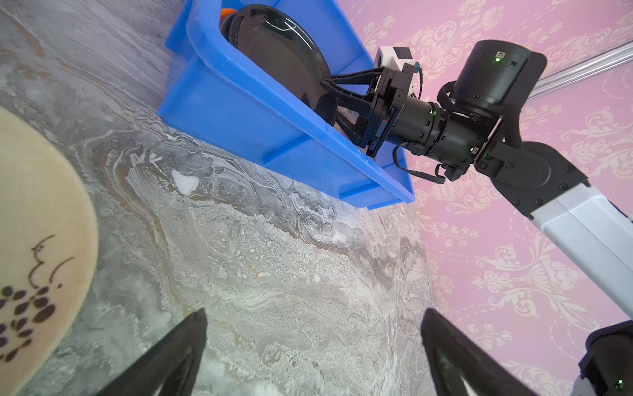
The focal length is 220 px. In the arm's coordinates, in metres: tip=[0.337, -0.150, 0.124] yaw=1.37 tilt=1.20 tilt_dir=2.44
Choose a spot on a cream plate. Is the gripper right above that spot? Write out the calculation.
Cream plate: at (51, 182)
Where the gripper would land: (191, 321)
Error right in the image ≈ -0.093 m
Error up in the image ≈ 0.059 m
Image right, in the arm's axes = (cos(yaw), sin(yaw)) = (cos(1.37), sin(1.37)) = (0.199, 0.980)
Image up, in the arm's axes = (-sin(yaw), cos(yaw)) = (-0.980, 0.199)
Move = error right · image right + error up · image up = -0.093 · (0.199, 0.980) + 0.059 · (-0.980, 0.199) = (-0.076, -0.079) m
Goal = tip + move = (0.337, -0.150) + (-0.076, -0.079) = (0.261, -0.229) m
Distance to move = √((-0.076)² + (-0.079)²) = 0.110 m
Lined up (within 0.02 m)? 0.110 ≥ 0.02, so no
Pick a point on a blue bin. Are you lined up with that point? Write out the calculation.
Blue bin: at (225, 102)
Where the gripper would land: (191, 321)
Error right in the image ≈ -0.038 m (measured parallel to the ground, though from here the point appears right of the landing spot)
Error up in the image ≈ 0.127 m
Image right, in the arm's axes = (cos(yaw), sin(yaw)) = (cos(1.37), sin(1.37)) = (0.199, 0.980)
Image up, in the arm's axes = (-sin(yaw), cos(yaw)) = (-0.980, 0.199)
Move = error right · image right + error up · image up = -0.038 · (0.199, 0.980) + 0.127 · (-0.980, 0.199) = (-0.132, -0.012) m
Goal = tip + move = (0.337, -0.150) + (-0.132, -0.012) = (0.205, -0.162) m
Distance to move = √((-0.132)² + (-0.012)²) = 0.133 m
Lined up (within 0.02 m)? 0.133 ≥ 0.02, so no
